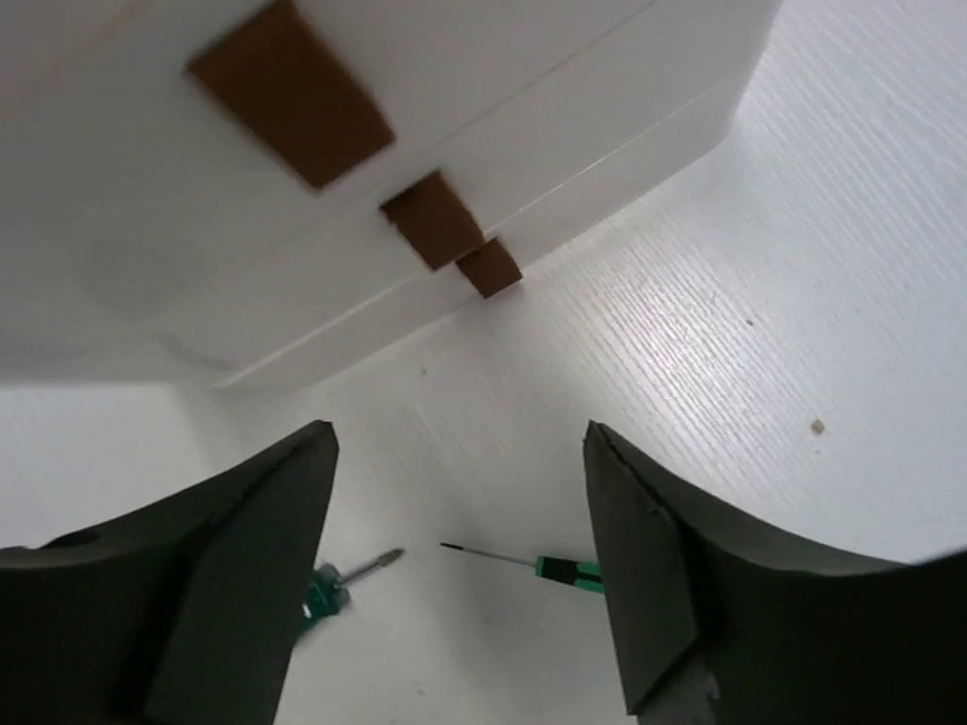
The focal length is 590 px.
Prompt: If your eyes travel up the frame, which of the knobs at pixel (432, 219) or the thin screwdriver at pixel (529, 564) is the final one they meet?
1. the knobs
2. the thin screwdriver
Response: 1

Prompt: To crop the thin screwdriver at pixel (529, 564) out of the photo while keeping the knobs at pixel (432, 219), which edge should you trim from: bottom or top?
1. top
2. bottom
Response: 2

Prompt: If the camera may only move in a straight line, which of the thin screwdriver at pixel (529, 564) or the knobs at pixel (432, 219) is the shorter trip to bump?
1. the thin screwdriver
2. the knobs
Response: 2

